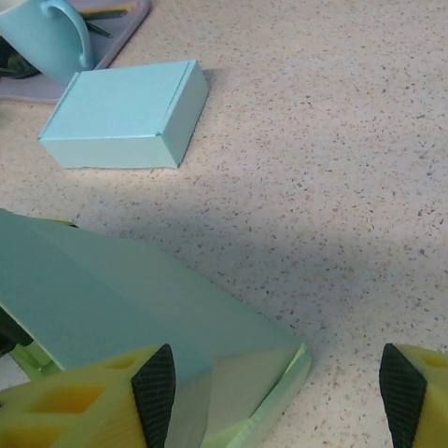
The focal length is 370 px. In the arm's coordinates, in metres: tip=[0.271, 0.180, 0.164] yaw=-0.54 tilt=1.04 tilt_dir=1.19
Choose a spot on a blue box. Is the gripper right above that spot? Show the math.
Blue box: pixel (127, 117)
Where the gripper would land: (340, 415)
Offset right in the picture ≈ -0.171 m
Offset up in the picture ≈ 0.253 m
Picture right, in the arm's axes = (cos(yaw), sin(yaw)) = (cos(-0.54), sin(-0.54)) = (0.858, -0.514)
Picture up, in the arm's axes = (-sin(yaw), cos(yaw)) = (0.514, 0.858)
Move = offset right × picture right + offset up × picture up = -0.171 × (0.858, -0.514) + 0.253 × (0.514, 0.858) = (-0.017, 0.305) m
Target = tip + move = (0.271, 0.180) + (-0.017, 0.305) = (0.254, 0.485) m
Length of the move = √((-0.017)² + 0.305²) = 0.305 m
Lined up (within 0.02 m)? 0.305 ≥ 0.02, so no
